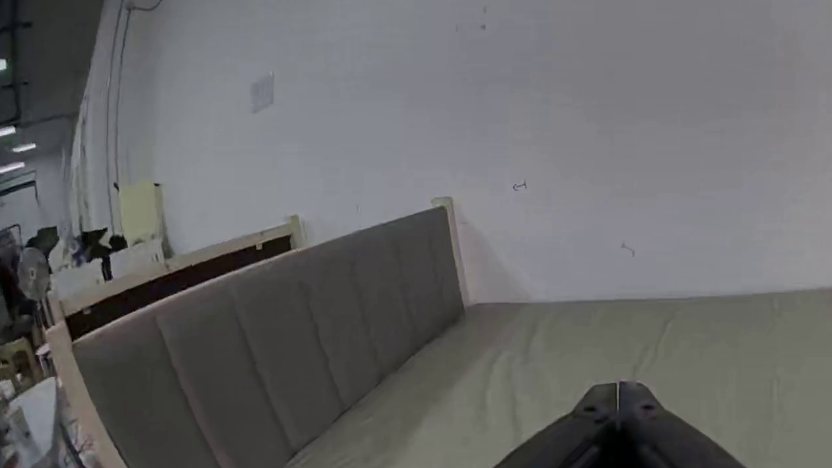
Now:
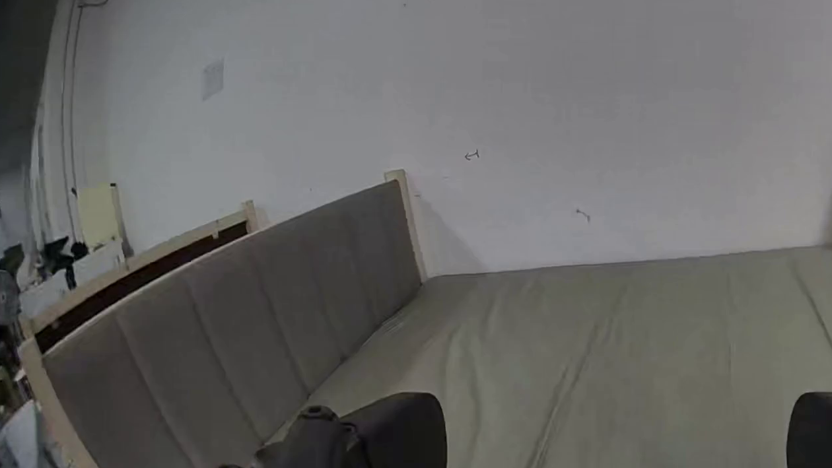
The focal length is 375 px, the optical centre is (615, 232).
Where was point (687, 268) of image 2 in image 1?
[731, 306]
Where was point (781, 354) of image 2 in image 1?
[823, 394]
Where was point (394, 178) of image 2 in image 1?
[441, 204]
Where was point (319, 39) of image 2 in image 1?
[371, 63]
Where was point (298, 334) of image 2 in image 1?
[339, 350]
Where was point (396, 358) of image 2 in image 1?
[436, 381]
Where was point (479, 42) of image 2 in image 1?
[529, 75]
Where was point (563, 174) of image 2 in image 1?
[610, 208]
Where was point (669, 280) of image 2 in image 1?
[712, 317]
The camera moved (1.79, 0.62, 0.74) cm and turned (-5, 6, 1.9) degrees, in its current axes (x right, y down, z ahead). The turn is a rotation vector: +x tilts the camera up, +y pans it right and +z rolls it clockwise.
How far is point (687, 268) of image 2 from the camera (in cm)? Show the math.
In image 1: (731, 306)
Lens distortion: small
With the camera's turn undone = (731, 306) rotated by (5, -6, -1.9) degrees = (690, 268)
Parallax in x = 690 − 687 = 3 px, too small to triangulate
Depth ≈ 110.2 cm
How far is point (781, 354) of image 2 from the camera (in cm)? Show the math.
In image 1: (823, 394)
Lens distortion: too large to triangulate
Depth ≈ 65.7 cm
